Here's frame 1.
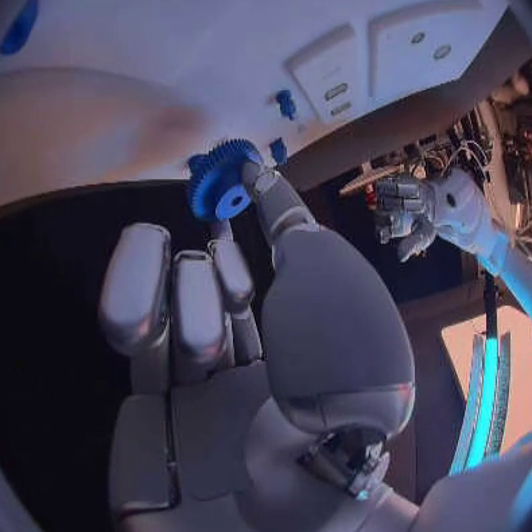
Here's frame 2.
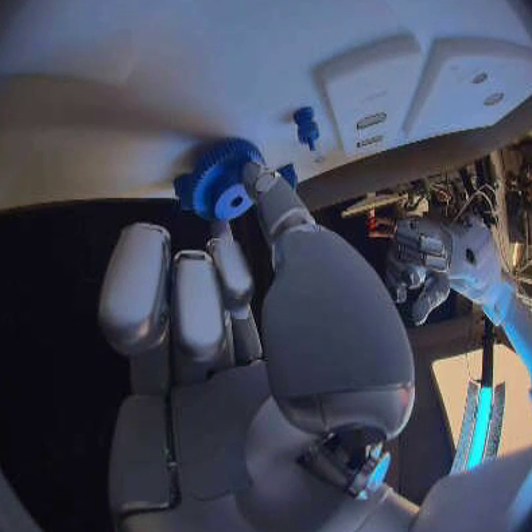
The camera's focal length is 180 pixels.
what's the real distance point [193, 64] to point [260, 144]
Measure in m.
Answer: About 0.084 m, straight-line.
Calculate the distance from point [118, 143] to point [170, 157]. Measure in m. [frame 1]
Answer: 0.058 m or so.
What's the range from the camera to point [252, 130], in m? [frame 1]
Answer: Close to 0.169 m.
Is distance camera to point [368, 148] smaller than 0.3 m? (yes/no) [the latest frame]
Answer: yes
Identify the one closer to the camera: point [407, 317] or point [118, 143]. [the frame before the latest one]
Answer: Point [118, 143], I think.
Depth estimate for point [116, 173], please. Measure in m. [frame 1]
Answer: About 0.121 m from the camera.
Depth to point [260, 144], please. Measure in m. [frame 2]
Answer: 0.128 m.
